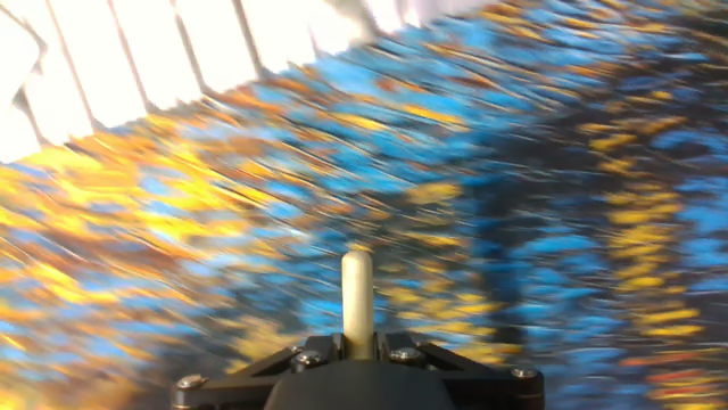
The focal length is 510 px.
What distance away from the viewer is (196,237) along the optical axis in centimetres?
35.0

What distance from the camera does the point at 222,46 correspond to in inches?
12.95

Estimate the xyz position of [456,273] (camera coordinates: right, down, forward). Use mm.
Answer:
(60, 49, 345)

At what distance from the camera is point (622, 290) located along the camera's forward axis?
13.42 inches

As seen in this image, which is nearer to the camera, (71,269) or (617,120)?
(617,120)

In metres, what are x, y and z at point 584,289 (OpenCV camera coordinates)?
(0.144, 0.059, 0.342)

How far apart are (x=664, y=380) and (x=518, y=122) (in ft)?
0.67

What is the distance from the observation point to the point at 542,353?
35.1cm

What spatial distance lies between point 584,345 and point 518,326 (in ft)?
0.15

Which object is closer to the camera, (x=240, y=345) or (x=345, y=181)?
(x=345, y=181)

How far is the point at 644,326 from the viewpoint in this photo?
1.130 ft

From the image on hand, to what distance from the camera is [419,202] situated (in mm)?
338

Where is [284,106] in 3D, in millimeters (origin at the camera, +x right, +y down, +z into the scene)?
(-53, -61, 332)

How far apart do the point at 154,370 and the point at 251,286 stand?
9.7 cm

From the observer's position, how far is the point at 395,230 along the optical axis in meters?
0.34

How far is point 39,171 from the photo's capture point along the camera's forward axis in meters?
0.35

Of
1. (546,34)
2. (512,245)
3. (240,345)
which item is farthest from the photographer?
(240,345)

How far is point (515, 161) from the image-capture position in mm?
330

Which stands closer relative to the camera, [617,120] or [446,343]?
[617,120]

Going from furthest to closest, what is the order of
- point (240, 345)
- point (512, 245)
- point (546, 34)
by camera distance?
point (240, 345) → point (512, 245) → point (546, 34)

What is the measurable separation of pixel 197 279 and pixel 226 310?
29 mm

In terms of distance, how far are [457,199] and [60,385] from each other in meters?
0.31

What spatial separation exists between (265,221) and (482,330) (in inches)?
6.50
